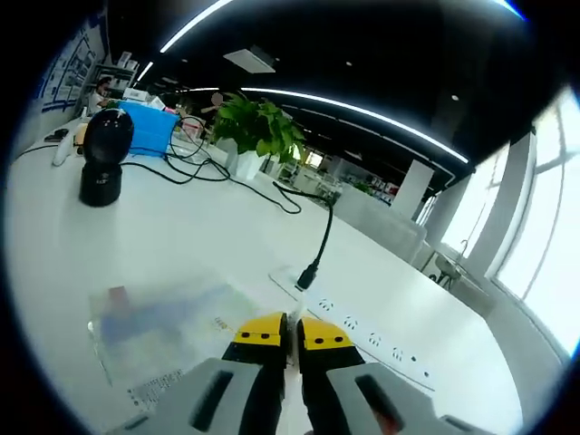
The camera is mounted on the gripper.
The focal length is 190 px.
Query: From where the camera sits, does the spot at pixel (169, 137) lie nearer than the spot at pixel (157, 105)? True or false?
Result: false
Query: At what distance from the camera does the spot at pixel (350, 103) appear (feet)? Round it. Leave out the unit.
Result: 11
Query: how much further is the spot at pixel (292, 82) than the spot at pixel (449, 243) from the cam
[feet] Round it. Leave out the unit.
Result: 3
